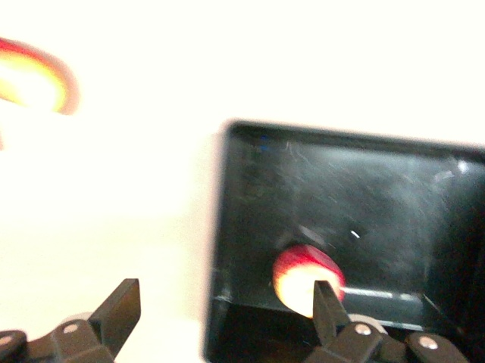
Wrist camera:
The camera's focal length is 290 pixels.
**Suppose you stand behind the camera facing the same way. Which shoulder, right or left, is the oblong red-and-yellow fruit at (32, 82) closer to? Format: JSON**
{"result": "left"}

**Suppose I mirror this picture across its vertical axis. Would the oblong red-and-yellow fruit at (32, 82) then appear on the left or right? Format: JSON**
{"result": "right"}

**If the apple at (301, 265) switched sides relative to the gripper, would it end up on the camera's left? Format: JSON**
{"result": "yes"}

